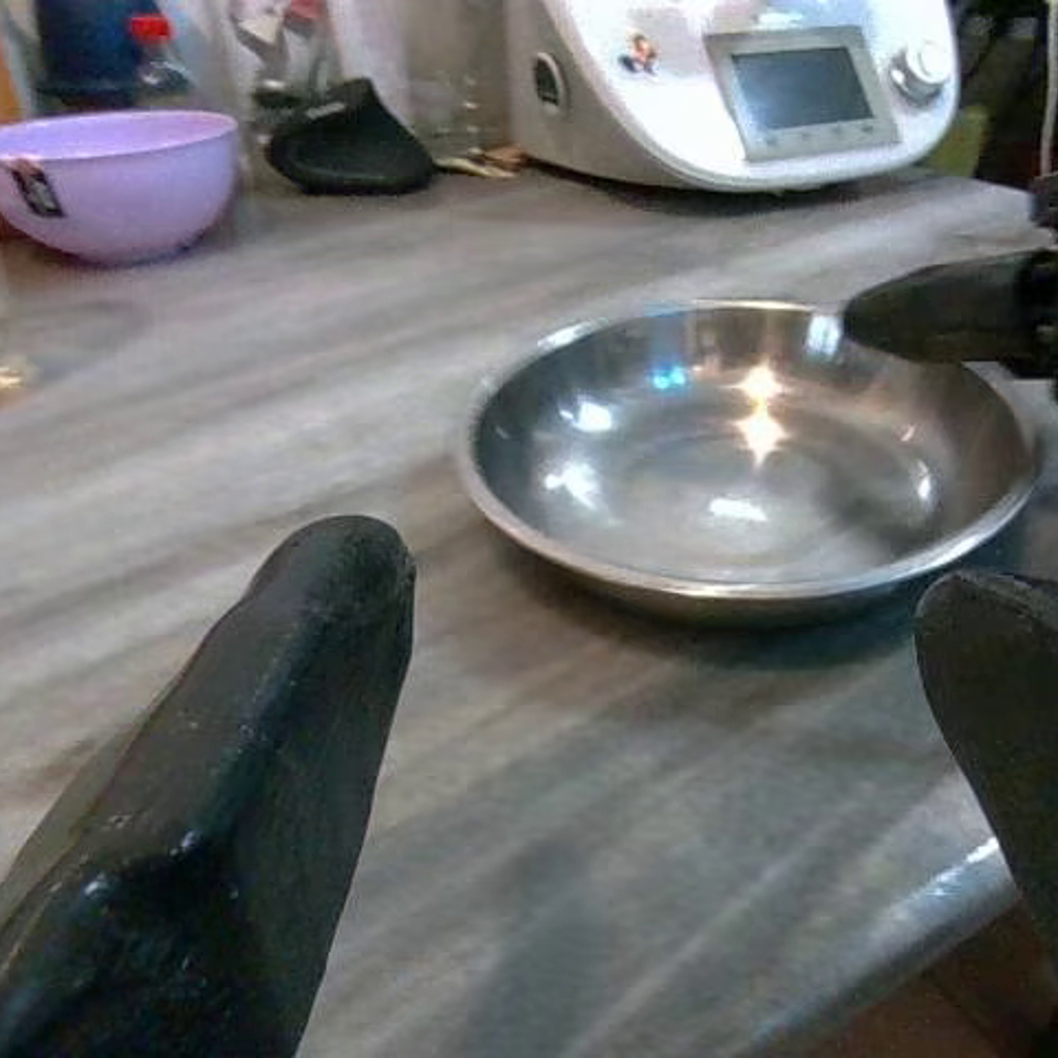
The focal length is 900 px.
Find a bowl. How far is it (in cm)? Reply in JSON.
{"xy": [741, 450], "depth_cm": 28.4}
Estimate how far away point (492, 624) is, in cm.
21.8
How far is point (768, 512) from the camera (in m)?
0.257
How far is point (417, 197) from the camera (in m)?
0.593
